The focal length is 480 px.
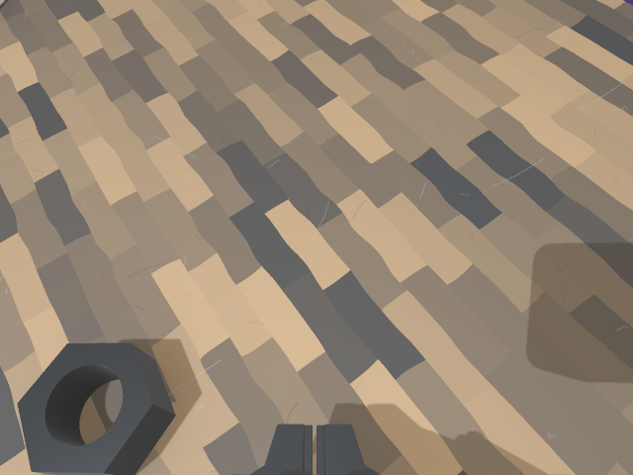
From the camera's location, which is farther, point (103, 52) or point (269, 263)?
point (103, 52)

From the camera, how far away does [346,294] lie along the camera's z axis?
7.16 inches

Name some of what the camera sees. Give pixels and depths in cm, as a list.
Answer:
- nut [67, 400]: 16.2 cm

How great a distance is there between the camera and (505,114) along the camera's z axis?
0.217 metres

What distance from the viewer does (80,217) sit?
0.212 metres

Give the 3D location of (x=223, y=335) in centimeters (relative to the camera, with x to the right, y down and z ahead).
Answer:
(-3.4, 3.6, 17.8)

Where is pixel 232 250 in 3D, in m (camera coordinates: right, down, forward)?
(-0.034, 0.005, 0.196)

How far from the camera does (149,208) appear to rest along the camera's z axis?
211mm

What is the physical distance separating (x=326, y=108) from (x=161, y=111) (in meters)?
0.082

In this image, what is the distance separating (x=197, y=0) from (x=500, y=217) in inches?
8.33

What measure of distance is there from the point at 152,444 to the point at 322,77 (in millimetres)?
177

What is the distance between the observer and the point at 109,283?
19.4 centimetres

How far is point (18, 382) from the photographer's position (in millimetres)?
177

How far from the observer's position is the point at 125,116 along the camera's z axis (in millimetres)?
240

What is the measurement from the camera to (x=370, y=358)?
0.169 meters

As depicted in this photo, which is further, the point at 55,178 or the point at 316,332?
the point at 55,178

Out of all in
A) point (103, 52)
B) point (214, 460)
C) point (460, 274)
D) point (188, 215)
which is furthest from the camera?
point (103, 52)

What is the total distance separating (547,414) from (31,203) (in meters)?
0.224
